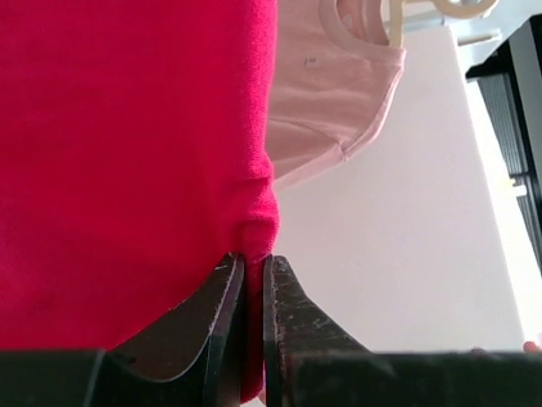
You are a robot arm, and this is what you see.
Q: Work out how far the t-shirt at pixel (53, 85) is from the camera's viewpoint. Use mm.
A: 169 mm
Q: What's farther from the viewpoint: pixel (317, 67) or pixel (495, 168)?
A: Pixel (495, 168)
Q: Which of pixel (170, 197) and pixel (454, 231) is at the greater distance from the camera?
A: Pixel (454, 231)
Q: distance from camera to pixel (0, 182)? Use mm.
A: 166 mm
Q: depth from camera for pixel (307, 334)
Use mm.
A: 85 mm
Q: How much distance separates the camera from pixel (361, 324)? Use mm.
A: 791 mm
